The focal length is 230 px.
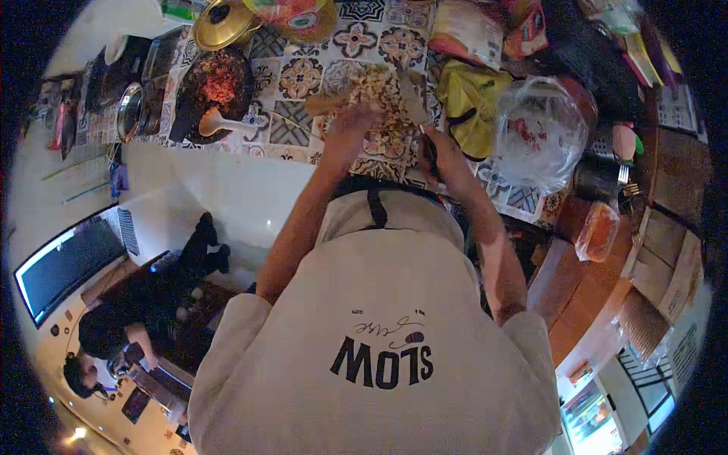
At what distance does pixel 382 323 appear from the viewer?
21.4 cm

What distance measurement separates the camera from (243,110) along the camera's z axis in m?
0.404

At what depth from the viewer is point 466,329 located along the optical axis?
9.54 inches

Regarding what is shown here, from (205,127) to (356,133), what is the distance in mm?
339

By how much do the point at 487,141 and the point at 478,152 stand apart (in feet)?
0.105

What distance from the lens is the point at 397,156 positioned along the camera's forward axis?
1.469ft

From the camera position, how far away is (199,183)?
131.7cm

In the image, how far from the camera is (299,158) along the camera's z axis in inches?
18.30

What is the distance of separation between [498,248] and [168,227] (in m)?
1.854

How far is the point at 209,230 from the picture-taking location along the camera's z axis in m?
1.430

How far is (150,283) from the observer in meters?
1.189

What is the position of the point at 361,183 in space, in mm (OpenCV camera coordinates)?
(-2, -100, 475)

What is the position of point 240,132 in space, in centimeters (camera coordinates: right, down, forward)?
(-28.0, -22.8, 44.6)

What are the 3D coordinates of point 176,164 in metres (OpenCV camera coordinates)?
(-1.348, -0.489, 1.232)

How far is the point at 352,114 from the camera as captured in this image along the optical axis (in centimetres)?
40.4
